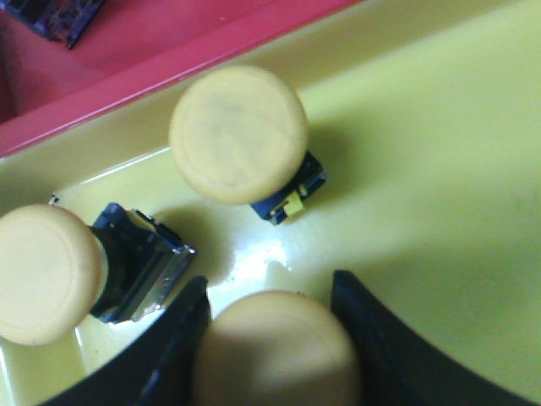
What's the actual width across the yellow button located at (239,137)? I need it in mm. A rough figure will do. 38
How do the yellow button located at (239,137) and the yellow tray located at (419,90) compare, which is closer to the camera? yellow button
